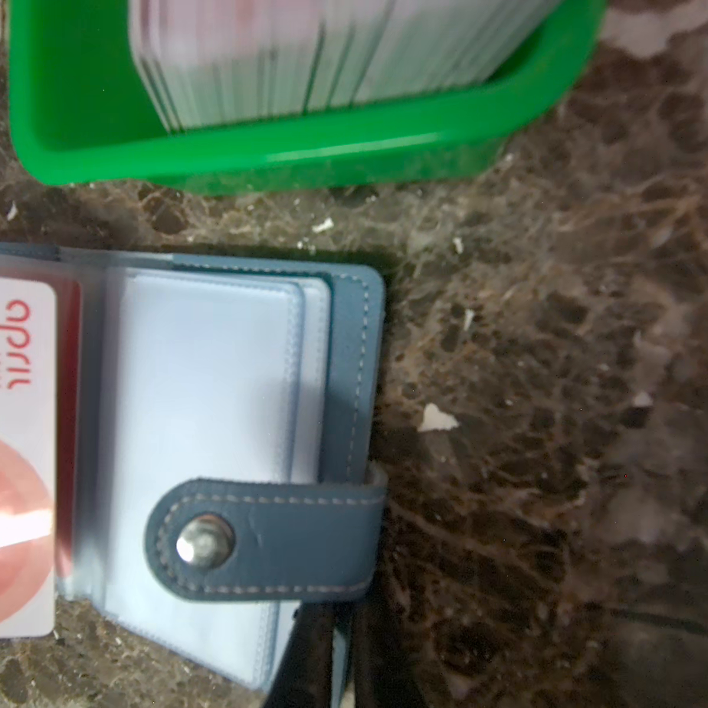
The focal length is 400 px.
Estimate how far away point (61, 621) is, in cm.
13.9
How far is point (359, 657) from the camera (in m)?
0.069
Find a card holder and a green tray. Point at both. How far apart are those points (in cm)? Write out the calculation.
Card holder: at (229, 345), depth ≈ 9.2 cm
Green tray: at (87, 131), depth ≈ 7.8 cm
Gap in the image plane ≈ 4.5 cm
Depth gap = 9.2 - 7.8 = 1.4 cm
Distance = √(gap in the image plane² + depth gap²) = √(4.5² + 1.4²) = 4.7 cm
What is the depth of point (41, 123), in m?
0.073
